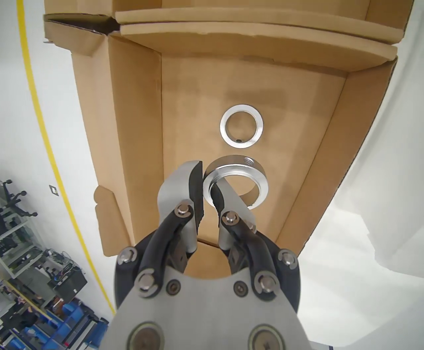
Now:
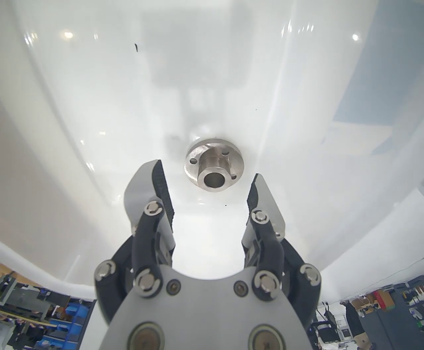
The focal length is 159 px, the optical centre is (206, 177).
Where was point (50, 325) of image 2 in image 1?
[45, 316]
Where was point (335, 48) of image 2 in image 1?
out of view
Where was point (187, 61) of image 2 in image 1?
out of view
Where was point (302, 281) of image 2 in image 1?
on the gripper
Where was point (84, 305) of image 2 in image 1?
[81, 308]
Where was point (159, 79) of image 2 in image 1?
out of view
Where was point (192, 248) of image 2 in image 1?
[366, 276]
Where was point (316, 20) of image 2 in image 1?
out of view
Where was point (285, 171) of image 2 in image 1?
out of view
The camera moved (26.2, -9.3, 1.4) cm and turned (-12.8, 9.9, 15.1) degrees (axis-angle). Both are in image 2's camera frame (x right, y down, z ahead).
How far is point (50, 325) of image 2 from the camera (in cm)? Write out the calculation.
Same point in image 1: (45, 316)
Lens distortion: too large to triangulate
Estimated depth ≈ 249.8 cm
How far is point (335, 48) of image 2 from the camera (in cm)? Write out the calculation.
Same point in image 1: out of view, so can't triangulate
Estimated depth ≈ 9.4 cm
